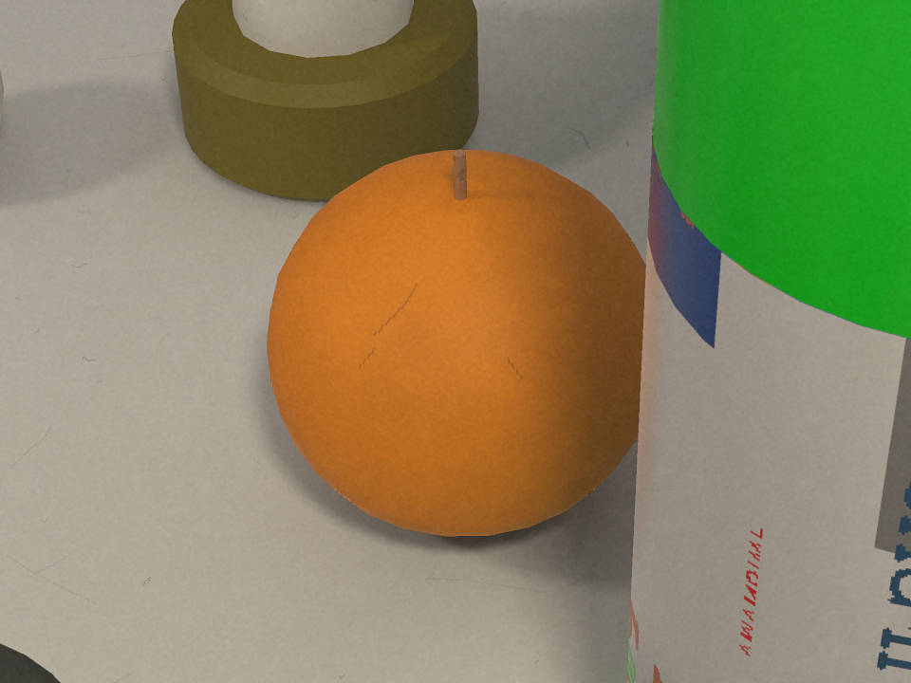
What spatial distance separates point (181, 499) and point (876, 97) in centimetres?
25.2

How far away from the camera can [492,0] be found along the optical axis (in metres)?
0.603

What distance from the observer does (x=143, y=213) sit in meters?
0.528

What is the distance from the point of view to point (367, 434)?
400 mm

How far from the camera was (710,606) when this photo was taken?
29.7 centimetres

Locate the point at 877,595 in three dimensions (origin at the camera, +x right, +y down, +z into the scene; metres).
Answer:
(0.055, 0.033, 0.274)

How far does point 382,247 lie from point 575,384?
0.045 metres

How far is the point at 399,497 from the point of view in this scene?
1.336 ft

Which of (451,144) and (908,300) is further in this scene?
(451,144)

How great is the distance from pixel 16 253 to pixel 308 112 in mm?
80

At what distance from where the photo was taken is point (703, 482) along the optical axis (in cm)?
28.5

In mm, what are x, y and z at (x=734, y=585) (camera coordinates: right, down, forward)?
(38, 34, 290)

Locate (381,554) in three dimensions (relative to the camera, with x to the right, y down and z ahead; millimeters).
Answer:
(-15, 44, 436)

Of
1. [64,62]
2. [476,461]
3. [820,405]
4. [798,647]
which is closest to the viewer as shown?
[820,405]

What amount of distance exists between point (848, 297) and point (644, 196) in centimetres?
28.4

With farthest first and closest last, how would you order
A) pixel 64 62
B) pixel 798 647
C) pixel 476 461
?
pixel 64 62 > pixel 476 461 > pixel 798 647

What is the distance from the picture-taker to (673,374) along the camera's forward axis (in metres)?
0.283

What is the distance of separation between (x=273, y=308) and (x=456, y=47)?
128 mm

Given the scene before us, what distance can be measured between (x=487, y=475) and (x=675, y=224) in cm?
13.8

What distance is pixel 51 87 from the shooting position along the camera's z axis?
0.573 m

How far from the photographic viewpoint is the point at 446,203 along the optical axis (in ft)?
1.328

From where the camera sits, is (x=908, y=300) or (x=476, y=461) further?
(x=476, y=461)

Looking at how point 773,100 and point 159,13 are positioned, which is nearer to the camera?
point 773,100
